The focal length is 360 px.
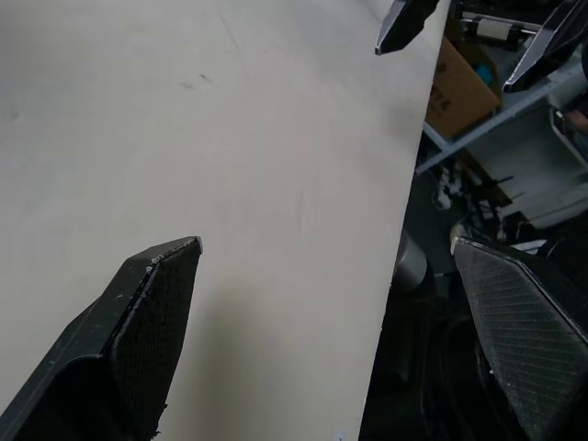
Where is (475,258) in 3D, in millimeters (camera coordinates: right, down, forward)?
(46, 10, 92)

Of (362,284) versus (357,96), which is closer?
(362,284)

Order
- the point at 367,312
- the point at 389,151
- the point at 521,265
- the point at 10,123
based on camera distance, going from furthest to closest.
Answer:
the point at 389,151 > the point at 367,312 > the point at 10,123 > the point at 521,265

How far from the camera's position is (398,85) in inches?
11.11

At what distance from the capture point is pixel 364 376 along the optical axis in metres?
0.14

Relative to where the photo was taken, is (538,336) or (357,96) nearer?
(538,336)

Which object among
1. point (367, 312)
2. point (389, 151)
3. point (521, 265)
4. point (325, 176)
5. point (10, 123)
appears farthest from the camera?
point (389, 151)

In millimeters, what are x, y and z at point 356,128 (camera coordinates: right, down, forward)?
(38, -57, 225)

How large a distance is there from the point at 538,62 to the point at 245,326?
16.7 centimetres

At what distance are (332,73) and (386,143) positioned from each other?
0.191 feet

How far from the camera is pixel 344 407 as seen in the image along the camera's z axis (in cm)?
12.5

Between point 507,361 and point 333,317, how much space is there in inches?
2.87

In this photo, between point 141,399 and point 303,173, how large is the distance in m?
0.13

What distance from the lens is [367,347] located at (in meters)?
0.14

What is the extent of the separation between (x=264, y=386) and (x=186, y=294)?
0.135ft

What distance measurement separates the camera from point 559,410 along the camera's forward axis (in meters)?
0.06

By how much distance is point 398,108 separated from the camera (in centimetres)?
26.6

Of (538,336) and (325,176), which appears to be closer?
(538,336)

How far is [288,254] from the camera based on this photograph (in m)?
0.14

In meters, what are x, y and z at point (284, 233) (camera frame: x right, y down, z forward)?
(-0.004, 0.006, 0.149)

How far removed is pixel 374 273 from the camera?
6.61 inches

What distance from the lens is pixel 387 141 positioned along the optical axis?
0.776 feet
